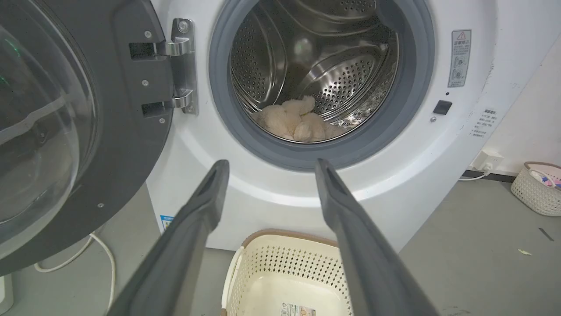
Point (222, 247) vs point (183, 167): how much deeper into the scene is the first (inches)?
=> 5.6 in
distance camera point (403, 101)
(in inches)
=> 13.4 in
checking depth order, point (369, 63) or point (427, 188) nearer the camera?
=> point (427, 188)
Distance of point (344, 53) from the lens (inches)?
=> 25.5 in
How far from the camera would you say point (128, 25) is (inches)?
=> 9.0 in
